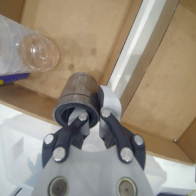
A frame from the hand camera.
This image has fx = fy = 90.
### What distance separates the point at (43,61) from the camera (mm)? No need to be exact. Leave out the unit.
137

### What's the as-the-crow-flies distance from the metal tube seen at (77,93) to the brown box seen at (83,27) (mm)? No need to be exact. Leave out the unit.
139

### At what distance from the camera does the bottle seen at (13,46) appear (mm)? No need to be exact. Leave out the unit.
77

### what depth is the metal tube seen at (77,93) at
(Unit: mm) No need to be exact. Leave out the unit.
102

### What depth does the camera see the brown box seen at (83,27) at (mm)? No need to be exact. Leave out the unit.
158

